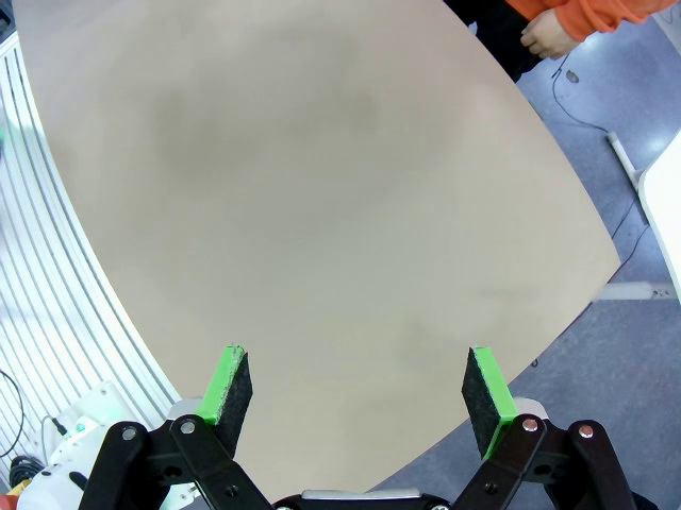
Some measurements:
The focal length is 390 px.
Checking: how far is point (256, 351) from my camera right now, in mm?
Roughly 415 mm from the viewpoint.
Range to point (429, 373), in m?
Roughly 0.436 m.
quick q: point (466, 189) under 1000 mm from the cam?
Yes
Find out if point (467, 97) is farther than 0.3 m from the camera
Yes
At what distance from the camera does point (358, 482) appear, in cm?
Looks like 41.5 cm.
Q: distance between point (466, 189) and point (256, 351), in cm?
Around 31.6 cm.
